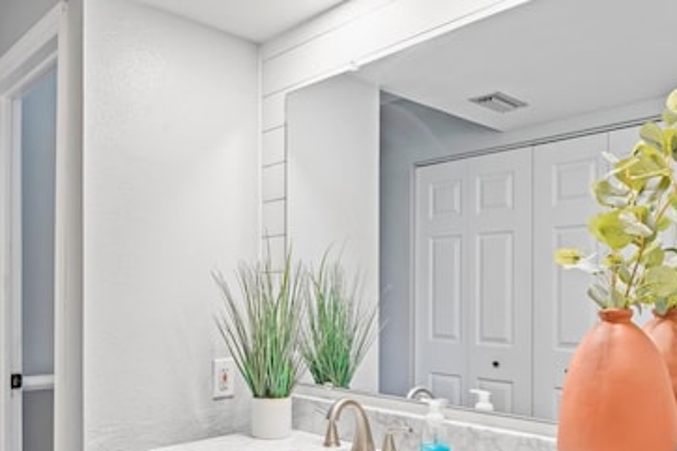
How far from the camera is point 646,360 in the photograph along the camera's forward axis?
1007 mm

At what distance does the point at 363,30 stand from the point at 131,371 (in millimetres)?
1150

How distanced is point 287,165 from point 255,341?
57 cm

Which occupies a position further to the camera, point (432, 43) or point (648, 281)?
point (432, 43)

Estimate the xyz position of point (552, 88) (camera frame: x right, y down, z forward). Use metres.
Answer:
(0.47, -0.30, 1.45)

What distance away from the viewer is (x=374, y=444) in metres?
1.62

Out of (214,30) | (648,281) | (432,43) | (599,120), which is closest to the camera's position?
(648,281)

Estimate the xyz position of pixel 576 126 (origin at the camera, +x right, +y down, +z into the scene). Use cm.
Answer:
(51, -21, 139)

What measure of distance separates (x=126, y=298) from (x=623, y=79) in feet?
4.38

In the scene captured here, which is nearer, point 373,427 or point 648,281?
point 648,281

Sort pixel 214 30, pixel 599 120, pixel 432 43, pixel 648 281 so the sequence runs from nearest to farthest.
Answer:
pixel 648 281 → pixel 599 120 → pixel 432 43 → pixel 214 30

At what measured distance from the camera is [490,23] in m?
1.53

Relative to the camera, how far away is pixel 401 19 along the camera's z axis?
1722mm

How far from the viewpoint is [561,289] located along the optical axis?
137 centimetres

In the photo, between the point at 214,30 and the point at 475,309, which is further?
the point at 214,30

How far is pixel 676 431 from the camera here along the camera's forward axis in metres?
1.00

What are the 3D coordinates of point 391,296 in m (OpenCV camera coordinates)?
(0.15, 0.20, 1.75)

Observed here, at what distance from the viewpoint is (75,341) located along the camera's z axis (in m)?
1.69

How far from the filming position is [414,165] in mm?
1738

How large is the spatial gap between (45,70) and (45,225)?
2.77ft

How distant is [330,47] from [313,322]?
32.1 inches

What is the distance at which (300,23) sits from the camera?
2.02m

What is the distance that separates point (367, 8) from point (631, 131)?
2.72ft
